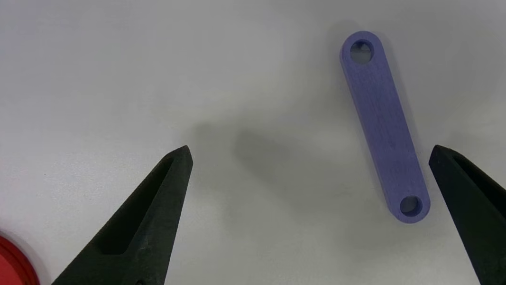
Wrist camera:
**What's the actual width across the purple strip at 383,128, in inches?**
0.7 inches

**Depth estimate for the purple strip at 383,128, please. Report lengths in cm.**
13.3 centimetres

